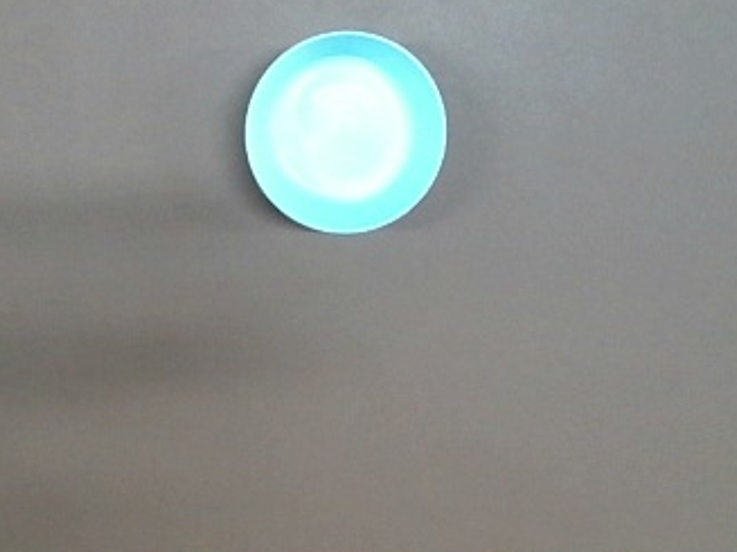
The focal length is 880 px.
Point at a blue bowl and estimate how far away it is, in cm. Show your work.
Position in the image: (345, 111)
Endpoints: (345, 32), (345, 233)
Apparent span = 233 - 32 = 201 px
True span ~ 12.2 cm
Distance = focal length * true span / apparent span = 880 * 12.2 / 201 = 53.4 cm
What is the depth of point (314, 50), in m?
0.53
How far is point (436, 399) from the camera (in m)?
0.59
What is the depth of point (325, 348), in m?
0.58
